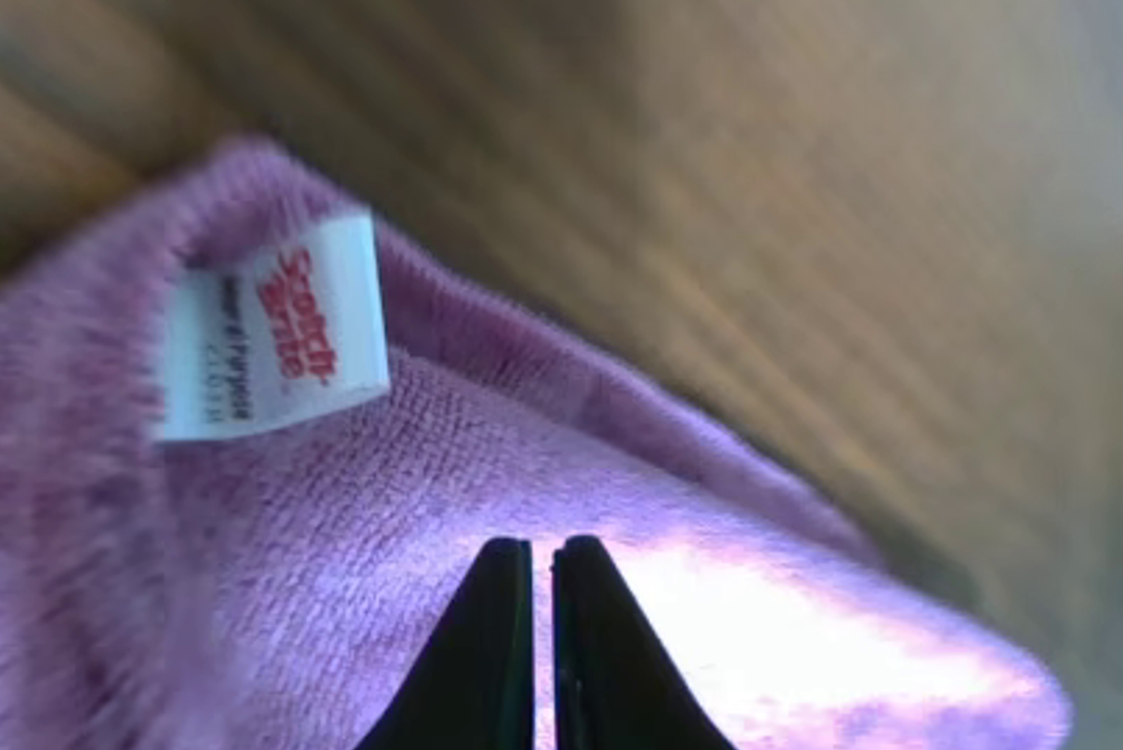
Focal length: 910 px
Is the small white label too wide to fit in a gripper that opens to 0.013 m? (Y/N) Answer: Y.
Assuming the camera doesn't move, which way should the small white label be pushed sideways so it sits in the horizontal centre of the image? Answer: Right.
